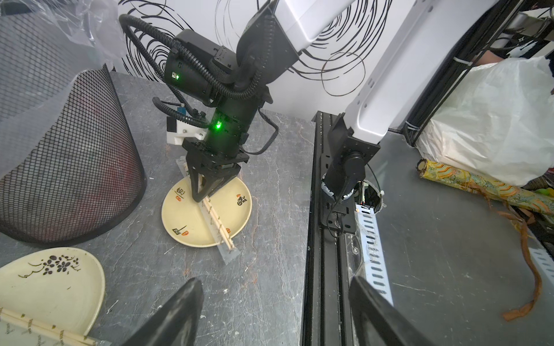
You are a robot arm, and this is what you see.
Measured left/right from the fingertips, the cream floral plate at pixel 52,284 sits 29 cm to the left.
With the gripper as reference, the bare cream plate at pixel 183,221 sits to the left.
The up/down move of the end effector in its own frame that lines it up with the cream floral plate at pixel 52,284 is 14 cm down.
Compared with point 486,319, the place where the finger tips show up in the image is higher.
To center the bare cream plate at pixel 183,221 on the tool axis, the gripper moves 16 cm to the left and 13 cm down.
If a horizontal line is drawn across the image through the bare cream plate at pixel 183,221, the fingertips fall below it.
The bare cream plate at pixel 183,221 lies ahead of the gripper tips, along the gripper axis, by 20 cm.
